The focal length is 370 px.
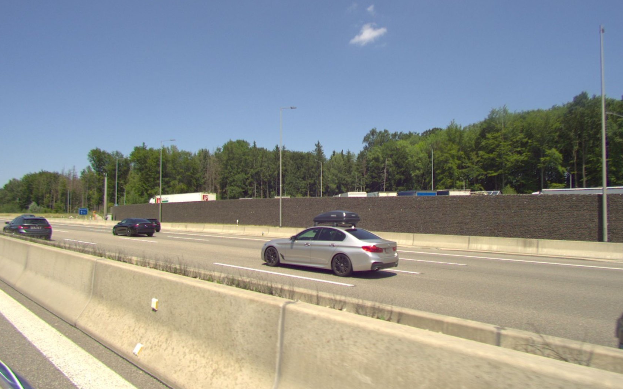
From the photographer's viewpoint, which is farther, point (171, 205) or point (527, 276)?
point (171, 205)

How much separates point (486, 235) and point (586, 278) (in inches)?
534

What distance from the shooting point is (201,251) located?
59.1 feet

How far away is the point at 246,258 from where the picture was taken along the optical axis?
51.2 ft

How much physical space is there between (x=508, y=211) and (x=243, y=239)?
19.4 metres

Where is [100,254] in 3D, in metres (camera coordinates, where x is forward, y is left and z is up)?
(15.64, 9.02, -2.49)

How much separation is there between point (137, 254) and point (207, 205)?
31059 millimetres

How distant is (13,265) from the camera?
760 cm

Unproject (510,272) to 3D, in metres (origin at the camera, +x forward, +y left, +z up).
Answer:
(12.55, -6.76, -2.58)

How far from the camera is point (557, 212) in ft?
72.1

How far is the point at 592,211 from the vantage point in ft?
68.6

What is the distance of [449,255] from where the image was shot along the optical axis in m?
8.83

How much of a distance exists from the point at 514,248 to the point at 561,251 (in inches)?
83.5

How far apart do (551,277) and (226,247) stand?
613 inches

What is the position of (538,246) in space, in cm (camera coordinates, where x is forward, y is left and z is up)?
(1932, -1189, -268)

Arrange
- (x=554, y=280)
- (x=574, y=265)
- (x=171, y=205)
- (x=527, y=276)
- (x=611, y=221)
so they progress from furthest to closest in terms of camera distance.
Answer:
(x=171, y=205) > (x=611, y=221) > (x=574, y=265) > (x=527, y=276) > (x=554, y=280)

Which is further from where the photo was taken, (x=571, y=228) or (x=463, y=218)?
(x=463, y=218)

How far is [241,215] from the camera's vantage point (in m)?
42.0

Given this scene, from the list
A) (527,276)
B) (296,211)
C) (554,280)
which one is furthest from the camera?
(296,211)

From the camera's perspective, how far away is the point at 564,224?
21739 millimetres

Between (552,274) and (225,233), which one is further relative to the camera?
(225,233)

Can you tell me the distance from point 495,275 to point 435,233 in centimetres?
1548

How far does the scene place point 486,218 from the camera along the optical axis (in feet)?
80.8
